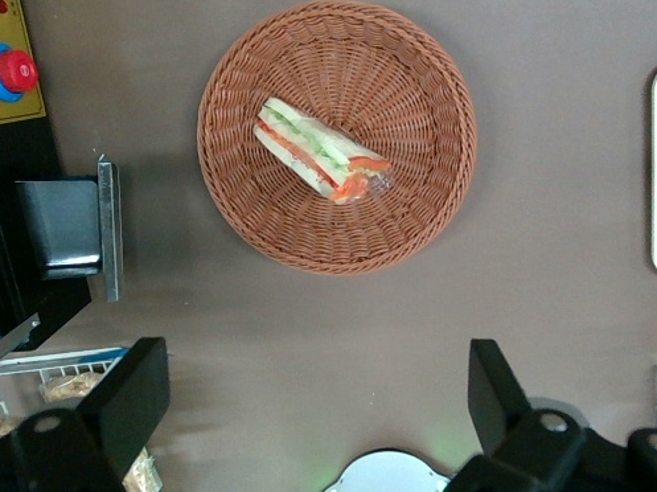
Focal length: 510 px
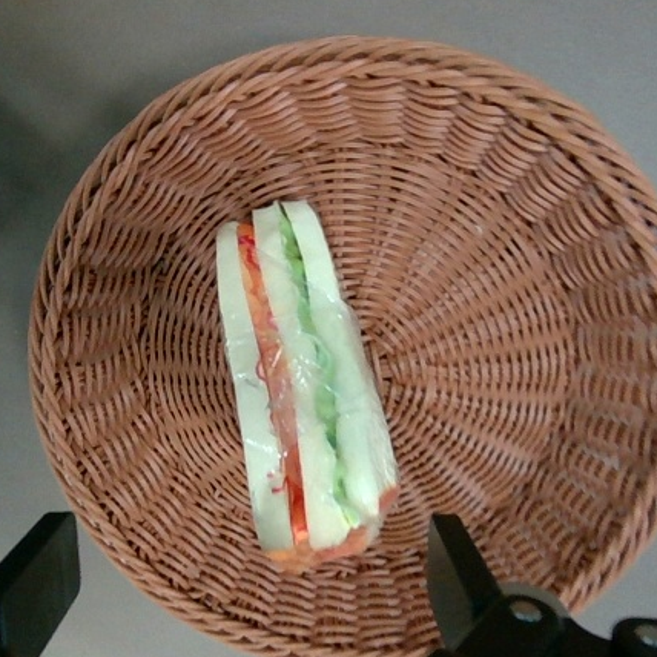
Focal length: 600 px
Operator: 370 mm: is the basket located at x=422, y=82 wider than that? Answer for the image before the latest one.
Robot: No
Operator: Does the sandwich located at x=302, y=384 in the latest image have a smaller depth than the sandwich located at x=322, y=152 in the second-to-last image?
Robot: Yes
